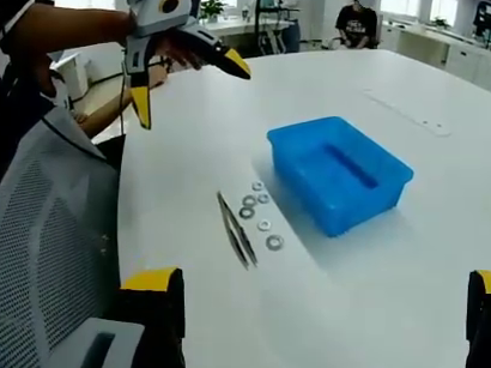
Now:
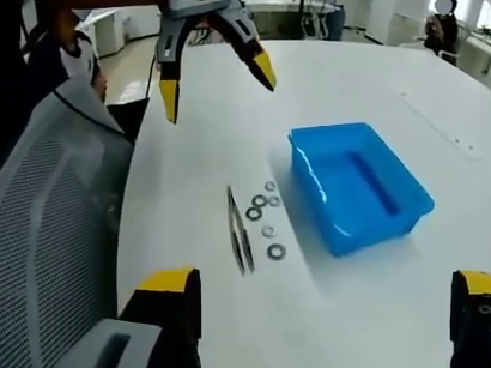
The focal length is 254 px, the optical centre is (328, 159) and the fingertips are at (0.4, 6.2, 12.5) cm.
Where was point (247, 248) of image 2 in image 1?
[246, 243]
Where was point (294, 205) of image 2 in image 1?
[282, 199]
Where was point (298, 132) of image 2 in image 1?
[275, 132]
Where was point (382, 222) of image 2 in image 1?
[368, 199]
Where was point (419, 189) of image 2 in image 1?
[397, 163]
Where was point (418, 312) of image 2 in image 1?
[420, 274]
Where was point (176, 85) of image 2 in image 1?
[147, 94]
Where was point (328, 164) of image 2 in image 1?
[308, 158]
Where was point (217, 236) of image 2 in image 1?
[214, 236]
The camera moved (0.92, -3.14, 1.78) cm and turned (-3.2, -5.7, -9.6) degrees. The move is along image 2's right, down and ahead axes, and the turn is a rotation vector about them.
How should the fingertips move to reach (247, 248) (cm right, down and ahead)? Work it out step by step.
Match in image 1: (246, 243)
Lens distortion: too large to triangulate
Depth by eye ≈ 24.3 cm
Right of the camera ≈ -8.4 cm
Down from the camera ≈ 9.3 cm
Offset = (right, down, depth) − fingertips = (-8.4, 9.3, 24.3) − (0.4, 6.2, 12.5) = (-8.8, 3.1, 11.8) cm
Would closing now pinch that exact spot? no
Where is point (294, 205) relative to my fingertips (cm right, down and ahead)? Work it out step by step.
Match in image 1: (282, 199)
Lens distortion: small
Corrected for the turn = (282, 199) rotated by (3.2, 5.7, 9.6) degrees = (303, 178)
Parallax in y = 178 − 205 = -27 px
Pixels from centre = 178 − 159 = 19 px
Depth = (focal length × move down − pixels from centre × move ahead) / parallax = (254 × (-3.14) − 19 × 1.78) / (-27) = (-797.56 − 33.82) / (-27) = -831.38 / (-27) = 30.8 cm
Right of the camera ≈ -4.3 cm
Down from the camera ≈ 5.7 cm
Offset = (right, down, depth) − fingertips = (-4.3, 5.7, 30.8) − (0.4, 6.2, 12.5) = (-4.7, -0.5, 18.3) cm
Would closing now pinch that exact spot? no
